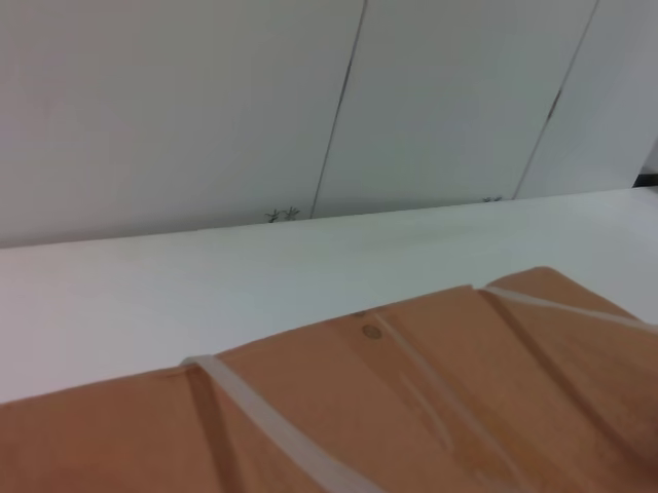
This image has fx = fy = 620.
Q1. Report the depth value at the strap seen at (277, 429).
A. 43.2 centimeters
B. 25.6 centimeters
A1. A

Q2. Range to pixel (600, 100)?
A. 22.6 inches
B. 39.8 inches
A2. B

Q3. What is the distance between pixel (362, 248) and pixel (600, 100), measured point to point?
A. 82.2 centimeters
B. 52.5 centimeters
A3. B

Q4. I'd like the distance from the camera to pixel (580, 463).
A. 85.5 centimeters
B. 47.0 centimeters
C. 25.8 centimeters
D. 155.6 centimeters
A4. B

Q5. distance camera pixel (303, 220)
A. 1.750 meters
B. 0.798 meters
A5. B

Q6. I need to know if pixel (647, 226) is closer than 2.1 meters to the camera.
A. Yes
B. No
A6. A

